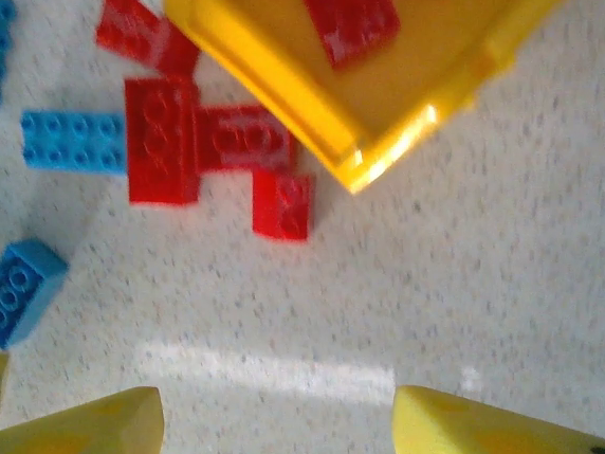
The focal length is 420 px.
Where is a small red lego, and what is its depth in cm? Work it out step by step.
Location: (281, 195)
Edges: (279, 239), (284, 172)
Span in pixels = sqrt((284 - 279)^2 + (239 - 172)^2) = 67 px
Real span: about 3.1 cm
Depth = focal length * real span / span in pixels = 420 * 3.1 / 67 = 19.4 cm
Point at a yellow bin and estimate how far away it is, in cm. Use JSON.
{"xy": [359, 115], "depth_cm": 17.0}
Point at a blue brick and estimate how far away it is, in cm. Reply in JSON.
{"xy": [30, 274], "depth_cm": 24.2}
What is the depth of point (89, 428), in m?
0.071
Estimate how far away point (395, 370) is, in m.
0.228
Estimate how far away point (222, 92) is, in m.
0.216
